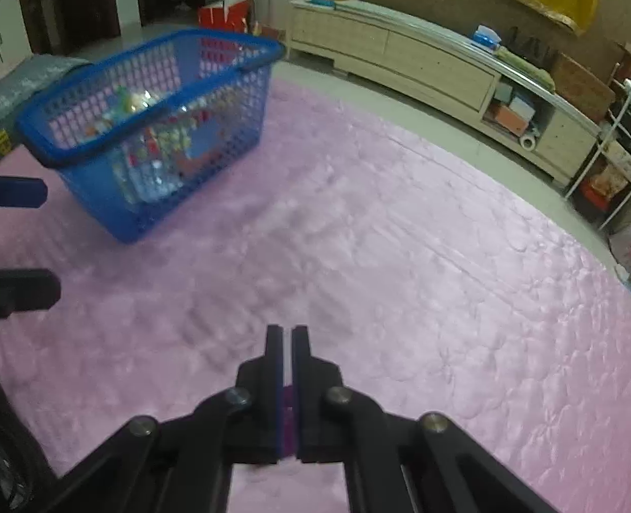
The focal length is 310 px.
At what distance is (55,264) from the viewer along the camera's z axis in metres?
0.221

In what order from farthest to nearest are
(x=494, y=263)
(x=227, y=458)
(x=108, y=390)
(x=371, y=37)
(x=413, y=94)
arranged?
(x=413, y=94) → (x=371, y=37) → (x=494, y=263) → (x=108, y=390) → (x=227, y=458)

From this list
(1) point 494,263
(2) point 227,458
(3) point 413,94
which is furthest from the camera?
(3) point 413,94

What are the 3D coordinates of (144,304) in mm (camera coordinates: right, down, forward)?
(-136, 39, 221)

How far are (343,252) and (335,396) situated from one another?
20.5 cm

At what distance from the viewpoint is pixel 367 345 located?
231 mm

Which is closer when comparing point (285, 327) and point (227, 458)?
point (227, 458)

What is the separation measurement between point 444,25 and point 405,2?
0.244m

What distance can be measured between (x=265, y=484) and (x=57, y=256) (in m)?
0.273

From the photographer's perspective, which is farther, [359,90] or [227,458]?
[359,90]

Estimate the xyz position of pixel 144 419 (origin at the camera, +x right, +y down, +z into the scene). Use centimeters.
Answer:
(-4.2, 4.2, 6.2)

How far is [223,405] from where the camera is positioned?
0.234 ft

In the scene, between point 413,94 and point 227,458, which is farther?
point 413,94

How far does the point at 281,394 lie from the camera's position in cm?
8.2

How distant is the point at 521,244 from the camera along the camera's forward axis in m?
0.320

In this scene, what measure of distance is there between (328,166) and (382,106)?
1.148 m

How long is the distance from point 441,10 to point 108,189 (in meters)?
1.766

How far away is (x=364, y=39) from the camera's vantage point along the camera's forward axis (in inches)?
47.75

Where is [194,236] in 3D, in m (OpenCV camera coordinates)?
(-0.108, -0.018, 0.264)

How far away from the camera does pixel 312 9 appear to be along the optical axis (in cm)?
119.0

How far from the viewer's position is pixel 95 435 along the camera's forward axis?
0.155 m

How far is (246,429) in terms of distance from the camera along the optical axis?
0.225ft

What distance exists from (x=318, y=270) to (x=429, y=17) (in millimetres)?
1711
